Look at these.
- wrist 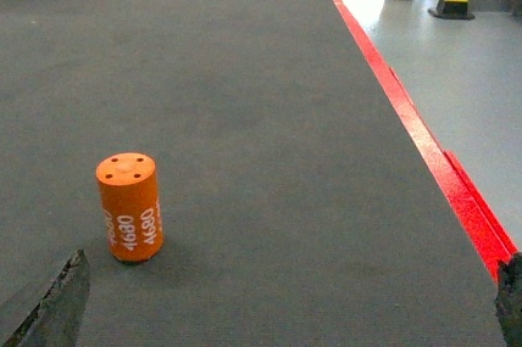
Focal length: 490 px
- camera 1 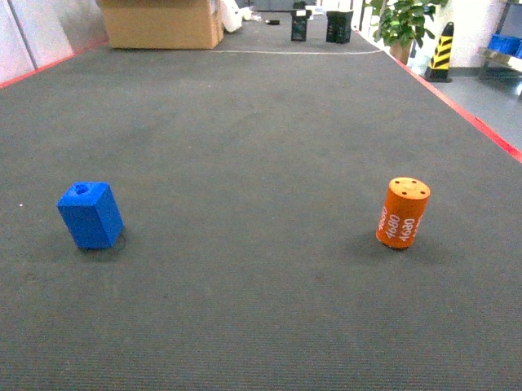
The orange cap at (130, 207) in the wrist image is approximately 4.1 cm in width.
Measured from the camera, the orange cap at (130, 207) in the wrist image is 36.1 cm away.
